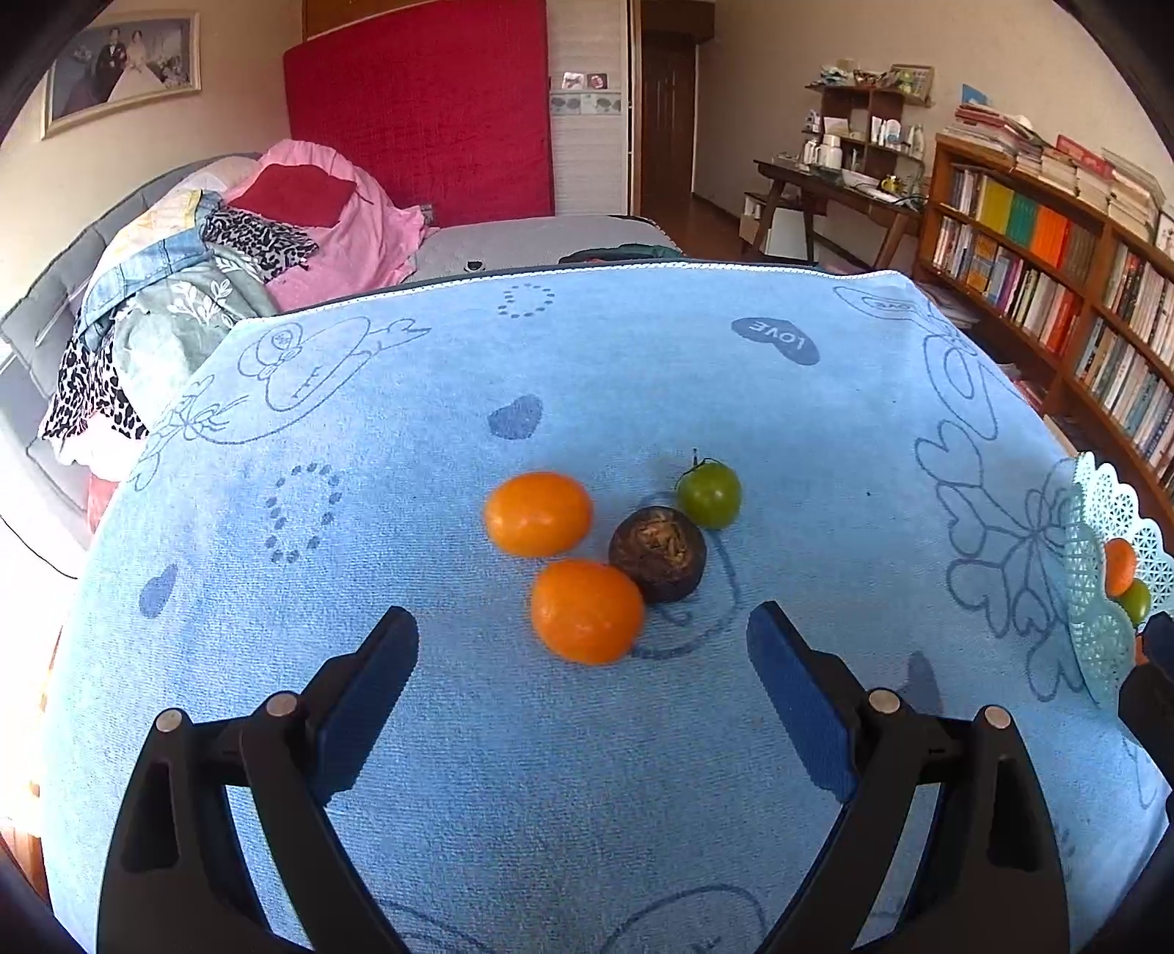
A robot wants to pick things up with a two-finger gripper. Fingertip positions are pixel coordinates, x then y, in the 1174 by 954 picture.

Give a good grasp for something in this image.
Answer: [[503, 618], [667, 626]]

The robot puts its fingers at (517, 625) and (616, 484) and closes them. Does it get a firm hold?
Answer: No

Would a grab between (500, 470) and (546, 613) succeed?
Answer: No

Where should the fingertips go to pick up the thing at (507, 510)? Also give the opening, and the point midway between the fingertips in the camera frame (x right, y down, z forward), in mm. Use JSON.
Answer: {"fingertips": [[451, 568], [616, 487]], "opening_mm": 83, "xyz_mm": [-19, 18, 195]}

